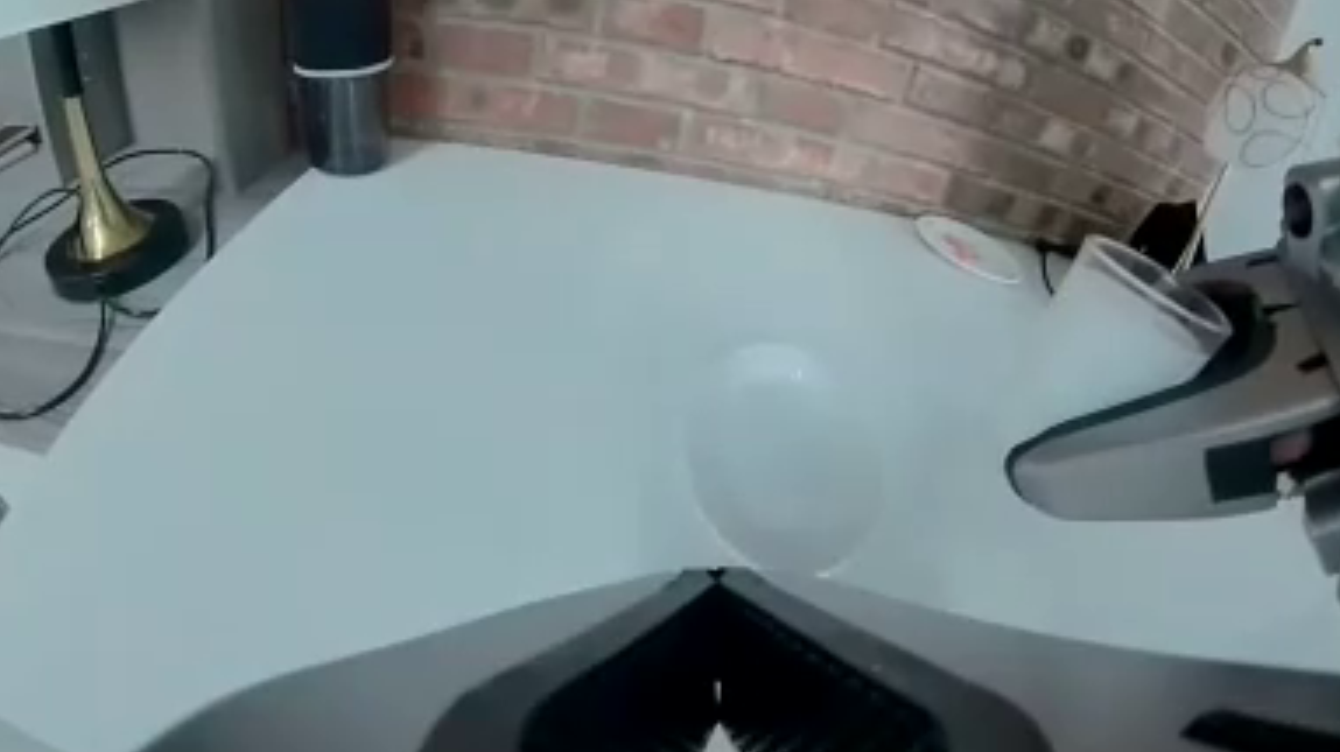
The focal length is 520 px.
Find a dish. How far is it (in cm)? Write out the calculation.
Location: (781, 459)
Endpoints: (704, 380), (859, 536)
Size in pixels = √((859 - 704)² + (536 - 380)²) = 220 px
Actual size ≈ 13.1 cm
Depth = focal length × actual size / size in pixels = 520 × 13.1 / 220 = 31.0 cm
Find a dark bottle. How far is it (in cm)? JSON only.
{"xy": [341, 33], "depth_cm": 36.2}
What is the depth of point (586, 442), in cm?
28.1
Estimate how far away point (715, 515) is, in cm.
25.7
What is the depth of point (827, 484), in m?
0.29
